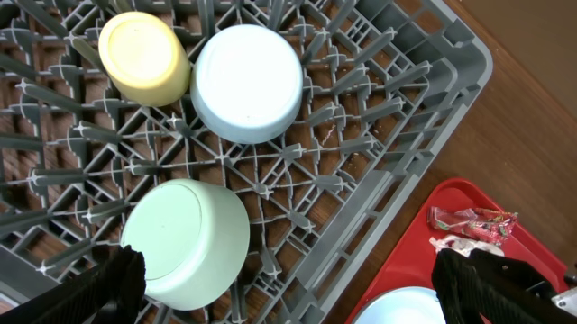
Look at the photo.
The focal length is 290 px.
The yellow cup: how far above or below the gripper axis, as the wrist camera sees it? Reply in plain English. -> The yellow cup is 48 millimetres up.
Looking at the gripper, is the crinkled red wrapper off to its left or its right? Reply in plain English. -> The crinkled red wrapper? right.
How far should the end effector advance along its axis to be level with the crinkled red wrapper? Reply in plain English. -> Around 257 millimetres forward.
The yellow cup — left of the gripper or not? -> Yes
After going 310 millimetres forward, am I still short of the yellow cup? -> No
